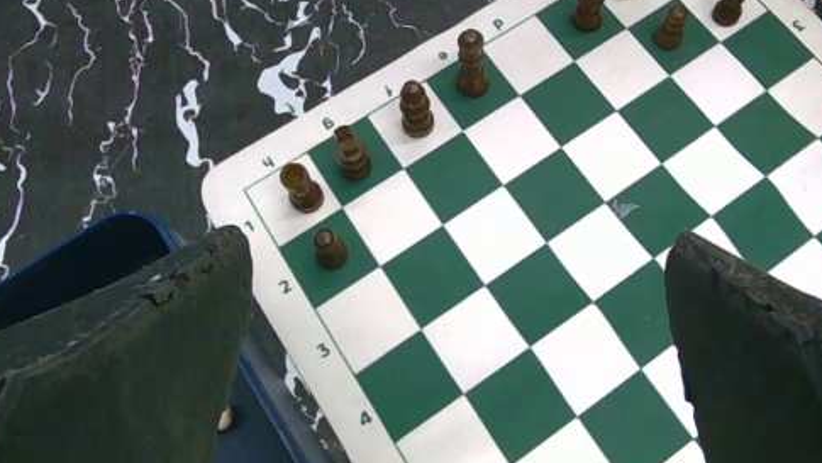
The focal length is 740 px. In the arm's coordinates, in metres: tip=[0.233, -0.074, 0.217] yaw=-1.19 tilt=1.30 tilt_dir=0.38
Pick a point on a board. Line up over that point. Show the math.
Board: at (478, 345)
Where the gripper would land: (467, 378)
Gap right in the image ≈ 0.006 m
Gap up in the image ≈ 0.015 m
Image right, in the arm's axes = (cos(yaw), sin(yaw)) = (cos(-1.19), sin(-1.19)) = (0.372, -0.928)
Image up, in the arm's axes = (-sin(yaw), cos(yaw)) = (0.928, 0.372)
Move = gap right × image right + gap up × image up = 0.006 × (0.372, -0.928) + 0.015 × (0.928, 0.372) = (0.016, 0.000) m
New position = tip + move = (0.233, -0.074) + (0.016, 0.000) = (0.249, -0.074) m
Length of the move = √(0.016² + 0.000²) = 0.016 m
Already lined up (within 0.02 m)? 0.016 < 0.02, so yes
